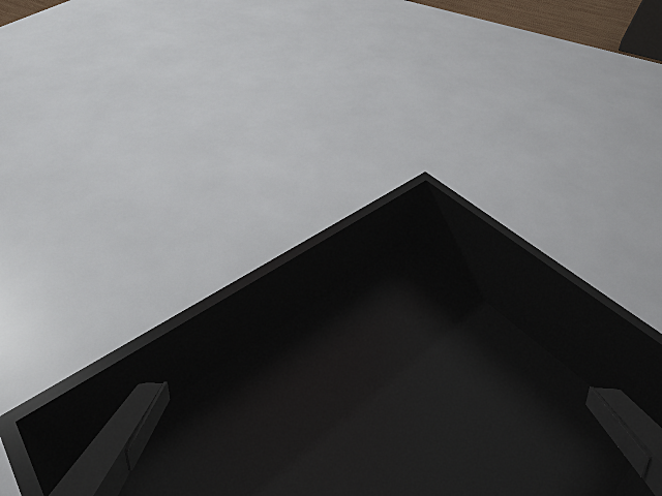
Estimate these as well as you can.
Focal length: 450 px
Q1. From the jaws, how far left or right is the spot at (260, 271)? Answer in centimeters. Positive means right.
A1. -5.2

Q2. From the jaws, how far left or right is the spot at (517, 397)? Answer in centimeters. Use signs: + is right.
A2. +9.8

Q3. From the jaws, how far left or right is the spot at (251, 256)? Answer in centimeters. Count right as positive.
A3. -7.3

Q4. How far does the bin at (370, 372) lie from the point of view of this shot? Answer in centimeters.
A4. 27.4

